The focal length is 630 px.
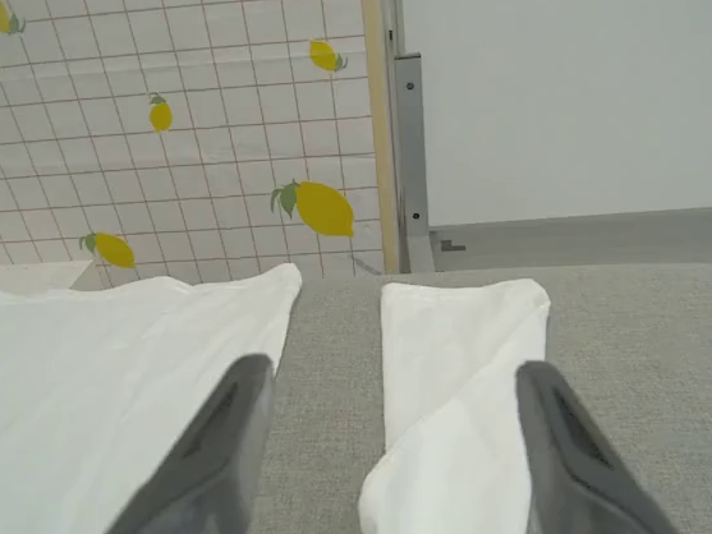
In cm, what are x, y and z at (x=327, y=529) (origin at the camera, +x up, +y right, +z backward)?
(-10.6, -1.1, -24.5)

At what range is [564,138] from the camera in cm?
105.8

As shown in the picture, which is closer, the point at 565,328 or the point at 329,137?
the point at 565,328

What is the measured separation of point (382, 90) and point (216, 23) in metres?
0.23

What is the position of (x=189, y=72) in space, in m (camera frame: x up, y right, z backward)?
(0.256, -0.218, -0.862)

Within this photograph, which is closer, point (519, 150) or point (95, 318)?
point (95, 318)

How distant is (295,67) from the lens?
849 millimetres

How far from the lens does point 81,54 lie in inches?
33.75

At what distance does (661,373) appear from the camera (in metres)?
0.32

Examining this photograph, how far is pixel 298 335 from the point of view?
37.7 cm

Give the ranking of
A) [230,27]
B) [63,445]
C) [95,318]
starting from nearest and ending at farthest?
1. [63,445]
2. [95,318]
3. [230,27]

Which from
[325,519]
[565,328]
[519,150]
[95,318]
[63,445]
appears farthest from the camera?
[519,150]

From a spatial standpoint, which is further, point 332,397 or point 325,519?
point 332,397

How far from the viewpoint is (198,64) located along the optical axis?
856mm

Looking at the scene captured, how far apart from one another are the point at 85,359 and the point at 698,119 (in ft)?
3.34

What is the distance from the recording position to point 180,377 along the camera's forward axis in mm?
344

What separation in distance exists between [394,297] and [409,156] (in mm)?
695

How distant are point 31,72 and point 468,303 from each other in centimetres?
75.1

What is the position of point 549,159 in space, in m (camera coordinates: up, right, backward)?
(0.180, 0.327, -1.074)

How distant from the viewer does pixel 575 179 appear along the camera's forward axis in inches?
42.90

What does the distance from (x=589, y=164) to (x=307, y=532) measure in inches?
38.16

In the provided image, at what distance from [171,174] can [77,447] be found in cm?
68.1

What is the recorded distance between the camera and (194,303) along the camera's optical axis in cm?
42.5
